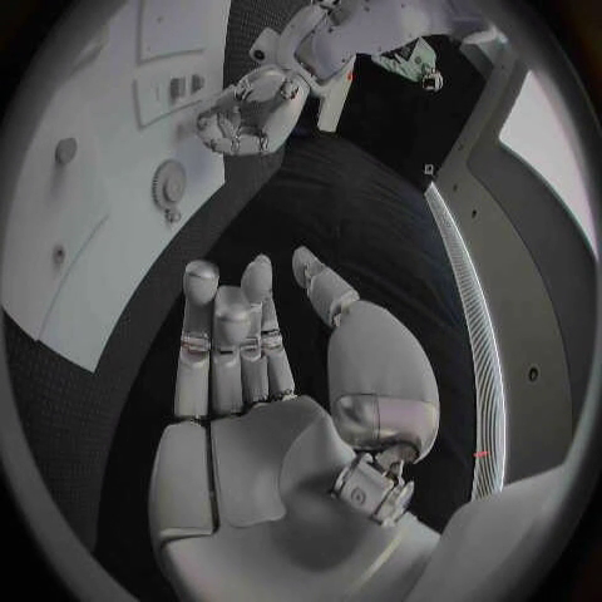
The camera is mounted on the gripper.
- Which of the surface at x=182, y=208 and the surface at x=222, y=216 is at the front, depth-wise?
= surface at x=182, y=208
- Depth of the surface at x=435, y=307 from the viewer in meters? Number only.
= 1.021
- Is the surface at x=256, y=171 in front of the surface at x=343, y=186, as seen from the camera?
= yes
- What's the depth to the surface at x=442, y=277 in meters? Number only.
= 1.225
